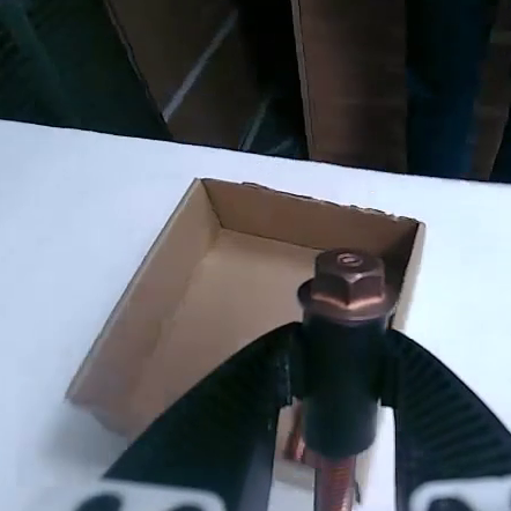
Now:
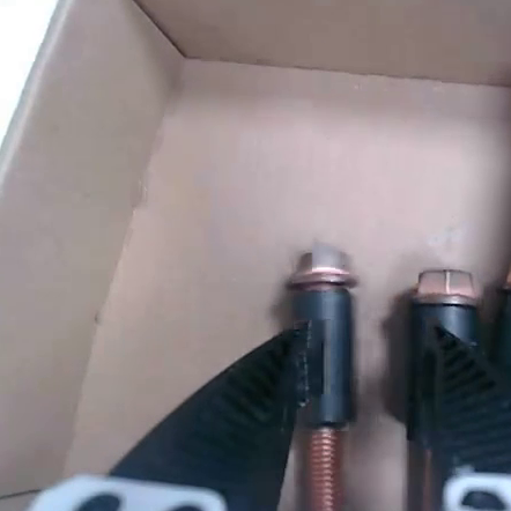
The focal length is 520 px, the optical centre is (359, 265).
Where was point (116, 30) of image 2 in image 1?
[204, 210]
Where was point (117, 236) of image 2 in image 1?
[176, 303]
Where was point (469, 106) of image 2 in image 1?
hidden
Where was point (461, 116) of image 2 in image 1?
hidden
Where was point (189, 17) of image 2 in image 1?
[237, 209]
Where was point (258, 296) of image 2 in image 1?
[245, 339]
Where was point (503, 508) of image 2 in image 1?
on the gripper
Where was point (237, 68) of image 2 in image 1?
[252, 234]
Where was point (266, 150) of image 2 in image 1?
[260, 273]
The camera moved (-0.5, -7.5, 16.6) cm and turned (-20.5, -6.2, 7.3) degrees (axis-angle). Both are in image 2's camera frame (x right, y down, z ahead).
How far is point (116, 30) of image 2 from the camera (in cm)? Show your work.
In image 1: (204, 210)
Lens distortion: small
With the camera's turn undone = (204, 210) rotated by (20.5, 6.2, -7.3) degrees = (233, 30)
Parallax in x = 233 − 116 = 117 px
Pixels from centre = 233 − 359 = -126 px
Depth = (focal length × move right − pixels from centre × move ahead) ÷ parallax = (520 × (-0.5) − (-126) × 16.6) ÷ 117 = (-260 − (-2091.6)) ÷ 117 = 1831.6 ÷ 117 = 15.7 cm
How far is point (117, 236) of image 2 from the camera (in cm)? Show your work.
In image 1: (176, 303)
Lens distortion: small
With the camera's turn undone = (176, 303) rotated by (20.5, 6.2, -7.3) degrees = (227, 135)
Parallax in x = 227 − 117 = 110 px
Pixels from centre = 227 − 359 = -132 px
Depth = (focal length × move right − pixels from centre × move ahead) ÷ parallax = (520 × (-0.5) − (-132) × 16.6) ÷ 110 = (-260 − (-2191.2)) ÷ 110 = 1931.2 ÷ 110 = 17.6 cm
